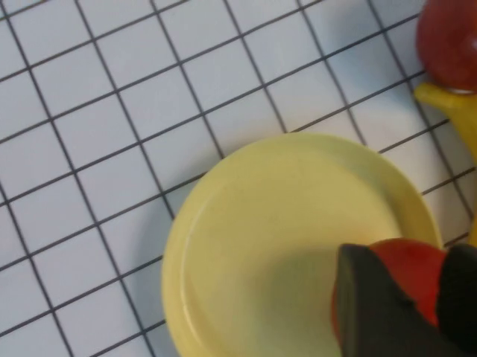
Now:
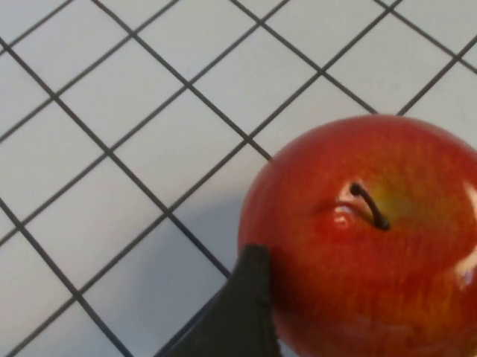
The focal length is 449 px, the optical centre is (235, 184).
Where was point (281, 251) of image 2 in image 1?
moved
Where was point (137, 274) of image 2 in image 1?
[326, 19]
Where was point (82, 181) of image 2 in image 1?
out of view
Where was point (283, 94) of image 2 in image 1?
out of view
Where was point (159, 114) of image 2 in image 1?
out of view
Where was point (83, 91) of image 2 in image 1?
out of view
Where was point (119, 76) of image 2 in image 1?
out of view
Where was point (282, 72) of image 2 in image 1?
out of view
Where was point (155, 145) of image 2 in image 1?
out of view
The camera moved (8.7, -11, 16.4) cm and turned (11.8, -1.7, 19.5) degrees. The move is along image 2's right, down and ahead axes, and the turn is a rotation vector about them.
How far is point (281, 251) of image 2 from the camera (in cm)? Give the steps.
Match in image 1: it moved, so can't triangulate
Depth ≈ 10.4 cm
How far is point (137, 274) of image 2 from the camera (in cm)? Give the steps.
Match in image 1: (326, 19)
Lens distortion: small
Corrected for the turn = (326, 19) rotated by (-11.8, 1.7, -19.5) degrees = (292, 94)
Disparity in y = 94 - 274 = -180 px
Pixels from centre = 94 - 184 = -90 px
Depth = (focal length × move down - pixels from centre × move ahead) / disparity = (449 × (-11) - (-90) × 16.4) / (-180) = (-4939 - (-1476)) / (-180) = -3463 / (-180) = 19.2 cm
